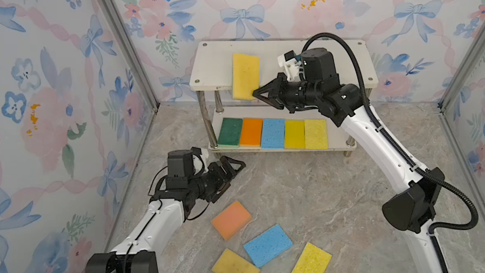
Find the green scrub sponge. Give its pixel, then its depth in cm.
(231, 128), 104.1 cm
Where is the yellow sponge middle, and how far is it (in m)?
(315, 129), 1.047 m
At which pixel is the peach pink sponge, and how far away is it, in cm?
(230, 221), 90.9 cm
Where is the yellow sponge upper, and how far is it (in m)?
(294, 130), 1.040 m
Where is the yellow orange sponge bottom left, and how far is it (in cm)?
(238, 271), 81.3 cm
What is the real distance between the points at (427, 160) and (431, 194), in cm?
53.3
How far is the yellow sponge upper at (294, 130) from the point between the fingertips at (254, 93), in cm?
29.6
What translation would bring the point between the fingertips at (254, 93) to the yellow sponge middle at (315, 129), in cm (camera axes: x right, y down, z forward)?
18.7, 8.7, 26.5
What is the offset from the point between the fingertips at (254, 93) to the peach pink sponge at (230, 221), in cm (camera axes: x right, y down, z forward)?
-8.2, 36.3, 12.7
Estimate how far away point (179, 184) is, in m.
0.692
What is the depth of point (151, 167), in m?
1.041
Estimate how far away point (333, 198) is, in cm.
97.2
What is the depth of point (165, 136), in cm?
113.0
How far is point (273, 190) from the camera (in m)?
0.991
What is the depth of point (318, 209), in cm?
94.8
